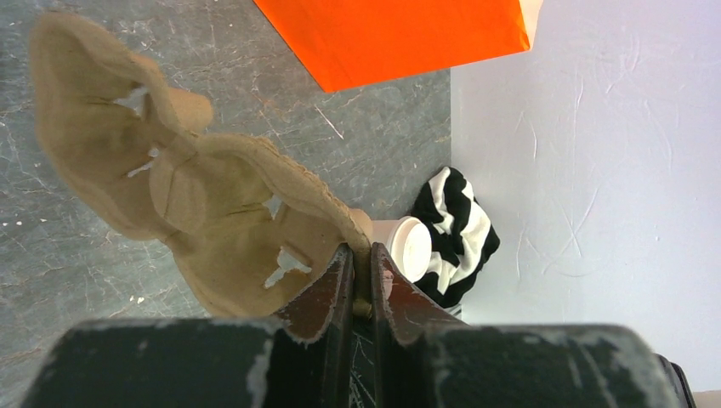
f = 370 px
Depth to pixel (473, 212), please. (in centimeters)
Pixel (473, 212) has a depth from the camera of 70.4 centimeters.
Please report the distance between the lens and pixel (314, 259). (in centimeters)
The camera's distance to pixel (314, 259) comes out to 16.3 centimeters.
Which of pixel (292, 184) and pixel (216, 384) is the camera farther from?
Between pixel (216, 384) and pixel (292, 184), the one that lies farther from the camera is pixel (292, 184).
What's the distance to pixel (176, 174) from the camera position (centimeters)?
Pixel (176, 174) appears at a camera distance of 16.6 centimeters.
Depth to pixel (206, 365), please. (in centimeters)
By my estimate, pixel (206, 365) is 3.1 centimeters from the camera.
